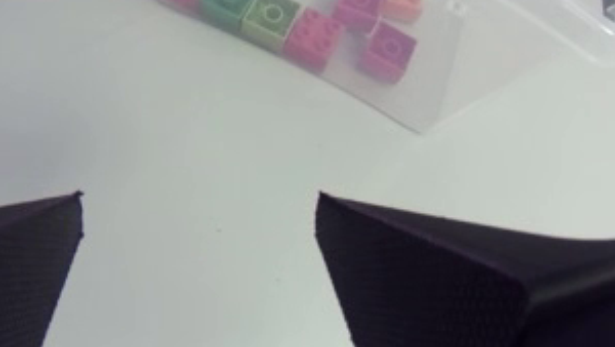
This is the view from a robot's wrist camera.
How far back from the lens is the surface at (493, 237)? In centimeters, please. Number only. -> 7.2
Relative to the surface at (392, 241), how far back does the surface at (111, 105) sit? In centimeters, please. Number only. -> 19.6
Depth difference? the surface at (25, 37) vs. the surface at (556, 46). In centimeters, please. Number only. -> 9.9
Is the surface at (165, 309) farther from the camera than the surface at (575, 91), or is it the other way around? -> surface at (575, 91)
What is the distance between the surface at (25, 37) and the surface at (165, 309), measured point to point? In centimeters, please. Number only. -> 21.2
